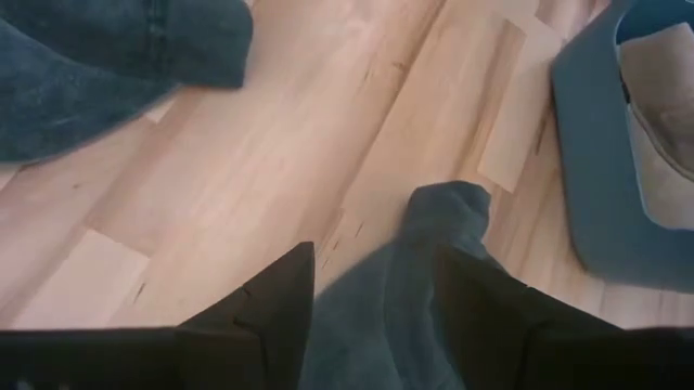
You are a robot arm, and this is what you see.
vertical aim offset for the brim, gripper frame - Up 3.6 centimeters
TCP vertical move in camera frame for the dark hat - Up
the brim left-right relation to gripper - Left
